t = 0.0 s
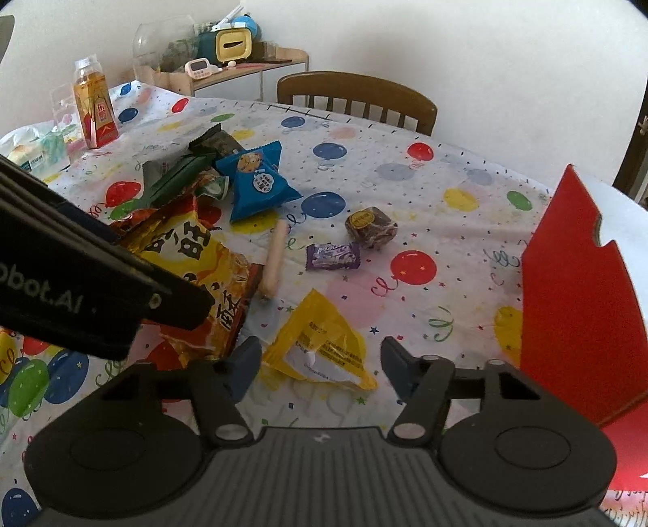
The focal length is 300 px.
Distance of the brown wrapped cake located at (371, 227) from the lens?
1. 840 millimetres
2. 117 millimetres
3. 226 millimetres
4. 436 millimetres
3.
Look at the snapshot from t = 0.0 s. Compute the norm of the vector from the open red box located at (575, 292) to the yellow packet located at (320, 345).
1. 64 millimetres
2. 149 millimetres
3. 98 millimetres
2.
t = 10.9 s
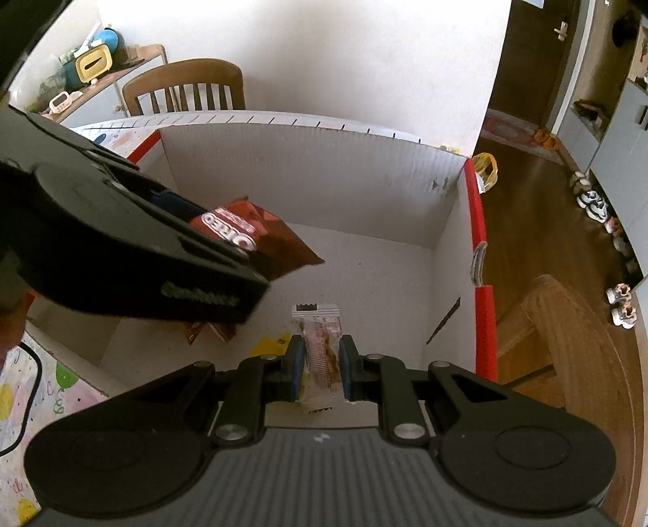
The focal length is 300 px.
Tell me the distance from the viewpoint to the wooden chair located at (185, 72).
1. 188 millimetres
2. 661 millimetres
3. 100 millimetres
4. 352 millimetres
2.
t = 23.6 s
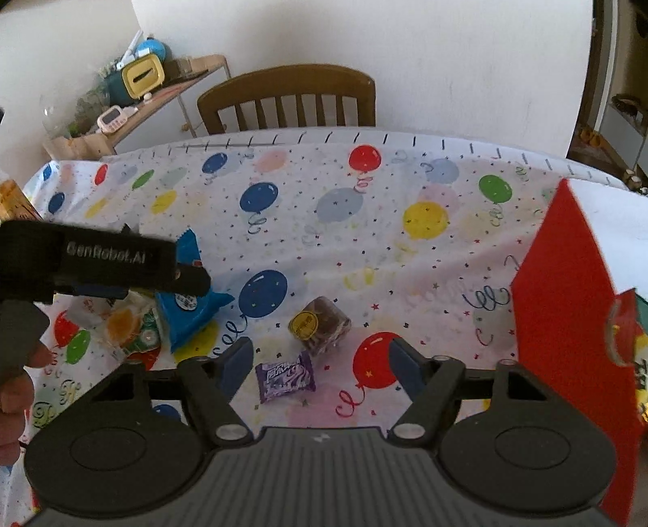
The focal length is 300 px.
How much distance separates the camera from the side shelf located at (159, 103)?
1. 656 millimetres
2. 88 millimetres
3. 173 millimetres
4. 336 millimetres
1.
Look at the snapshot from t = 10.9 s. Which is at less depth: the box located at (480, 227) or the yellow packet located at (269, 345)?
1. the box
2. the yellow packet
1.
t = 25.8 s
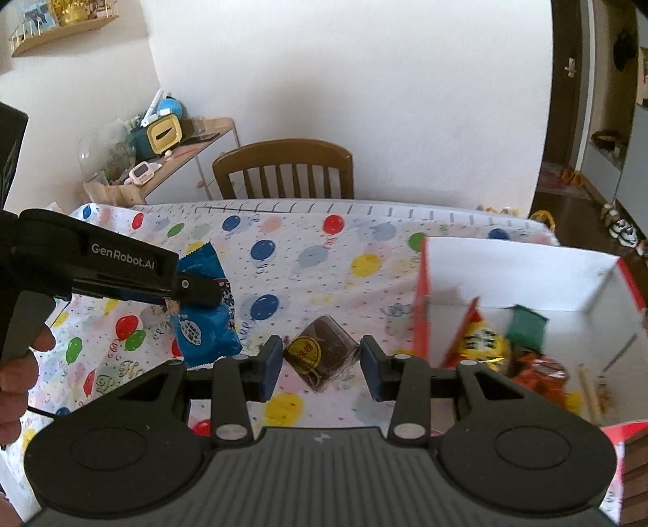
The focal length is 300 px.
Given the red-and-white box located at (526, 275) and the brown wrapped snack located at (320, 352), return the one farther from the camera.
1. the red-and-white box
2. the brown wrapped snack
1.
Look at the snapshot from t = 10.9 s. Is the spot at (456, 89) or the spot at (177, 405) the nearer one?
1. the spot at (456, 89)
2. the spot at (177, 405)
2.
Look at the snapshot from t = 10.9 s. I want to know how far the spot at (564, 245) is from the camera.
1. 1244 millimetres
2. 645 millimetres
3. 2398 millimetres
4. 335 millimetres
1.
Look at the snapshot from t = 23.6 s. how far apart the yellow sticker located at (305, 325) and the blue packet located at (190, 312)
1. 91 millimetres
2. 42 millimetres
1.
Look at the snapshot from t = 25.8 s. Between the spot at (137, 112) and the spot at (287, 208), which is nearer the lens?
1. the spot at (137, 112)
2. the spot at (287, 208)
2.
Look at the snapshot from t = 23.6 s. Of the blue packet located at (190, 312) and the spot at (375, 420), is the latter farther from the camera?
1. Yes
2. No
2.
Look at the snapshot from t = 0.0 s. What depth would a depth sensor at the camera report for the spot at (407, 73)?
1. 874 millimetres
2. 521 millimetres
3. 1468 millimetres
1.
